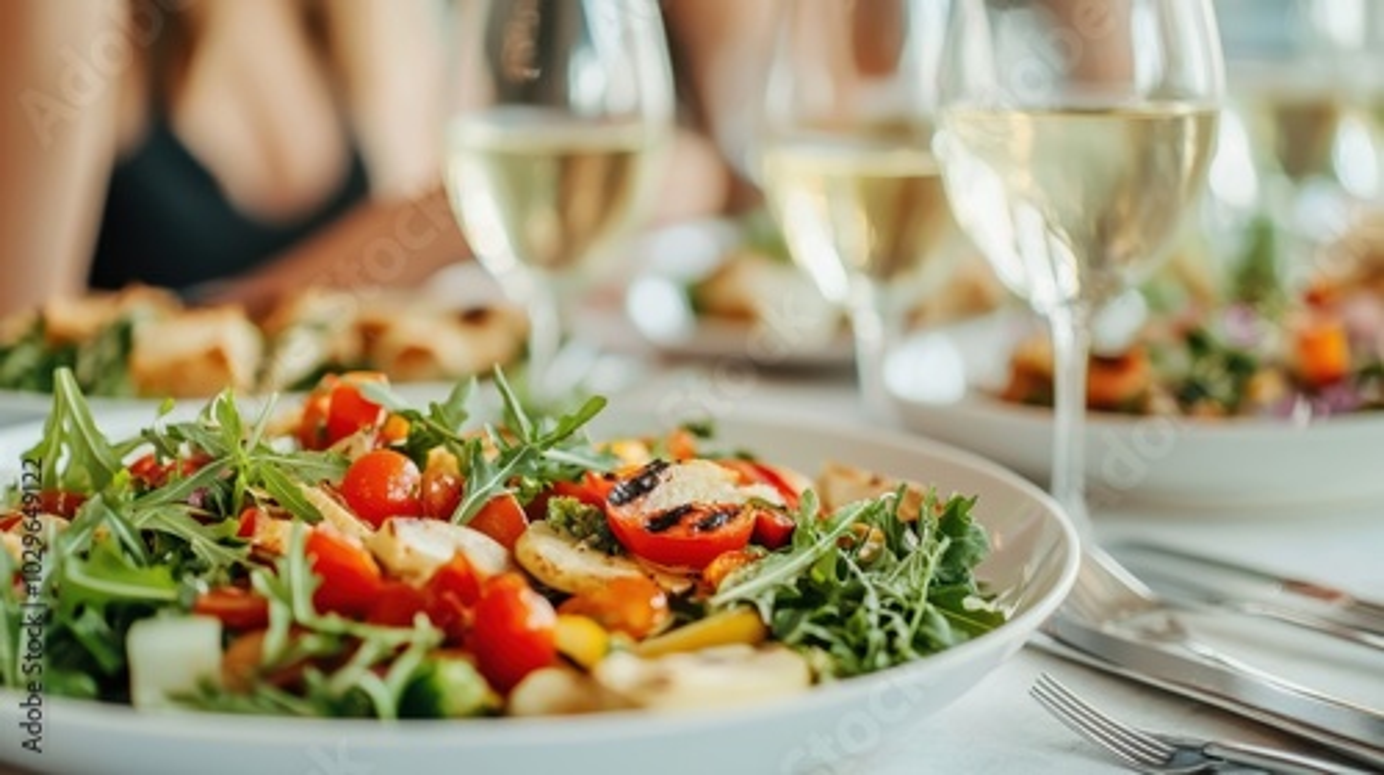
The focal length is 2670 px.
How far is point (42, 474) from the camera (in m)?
0.782
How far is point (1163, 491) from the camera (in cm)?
99.2
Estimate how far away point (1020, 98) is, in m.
0.925
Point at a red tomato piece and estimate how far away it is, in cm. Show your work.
Pixel: (685, 532)
Edges: (615, 535), (754, 527)
Size in the image = √((754 − 615)² + (535 − 527)²) = 139 px
Real size ≈ 3.8 cm
Distance from the camera = focal length × real size ÷ size in the image = 2670 × 3.8 ÷ 139 = 73.0 cm
